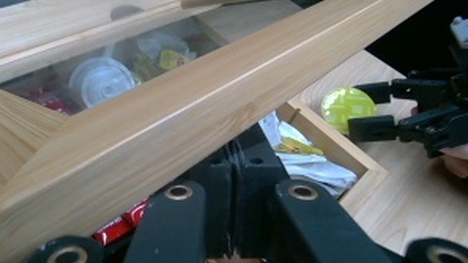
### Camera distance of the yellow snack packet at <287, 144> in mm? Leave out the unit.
258

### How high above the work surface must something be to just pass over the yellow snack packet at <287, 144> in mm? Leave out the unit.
69

